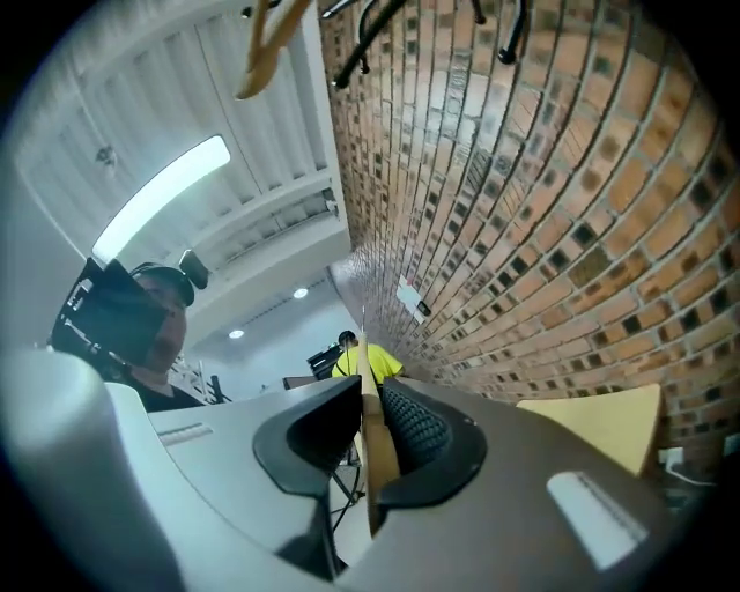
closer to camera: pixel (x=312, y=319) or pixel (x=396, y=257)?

It's pixel (x=396, y=257).

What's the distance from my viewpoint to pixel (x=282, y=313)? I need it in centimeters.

About 679.7 cm from the camera.

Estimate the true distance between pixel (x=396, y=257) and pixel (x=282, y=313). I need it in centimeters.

I'd say 700.2 cm.

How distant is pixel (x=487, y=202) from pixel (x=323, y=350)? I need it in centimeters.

Straight line: 702.2 cm.

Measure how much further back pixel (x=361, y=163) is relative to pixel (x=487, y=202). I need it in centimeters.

Estimated 42.8 cm.

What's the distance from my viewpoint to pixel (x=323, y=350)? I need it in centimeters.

I'd say 655.0 cm.

